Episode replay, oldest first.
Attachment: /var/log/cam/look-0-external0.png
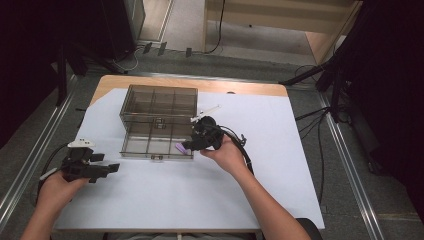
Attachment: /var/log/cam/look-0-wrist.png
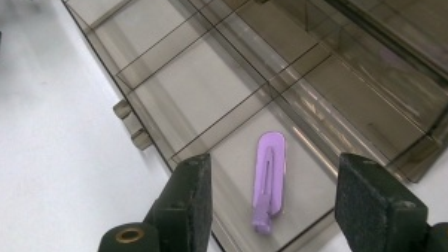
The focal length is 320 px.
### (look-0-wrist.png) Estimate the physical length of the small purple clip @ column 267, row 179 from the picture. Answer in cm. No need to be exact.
5

